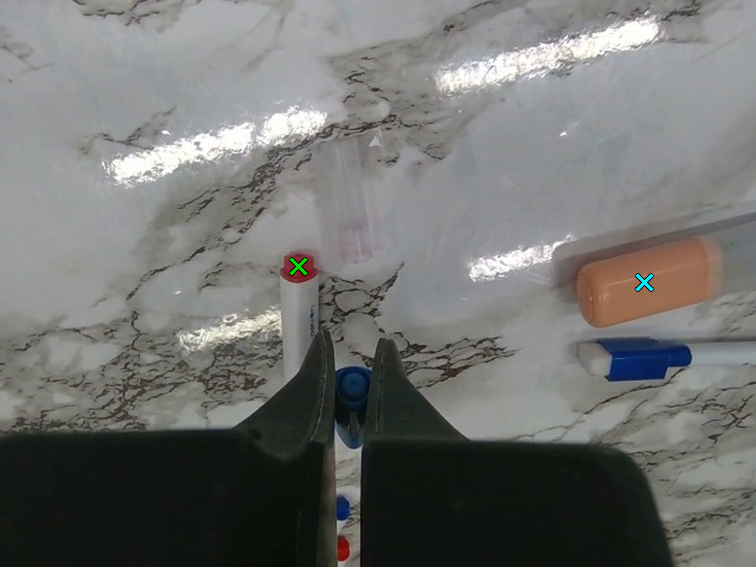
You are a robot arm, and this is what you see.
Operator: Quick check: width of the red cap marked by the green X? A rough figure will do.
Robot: Approximately 1cm
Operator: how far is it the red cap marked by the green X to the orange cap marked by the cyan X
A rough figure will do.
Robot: Approximately 12cm
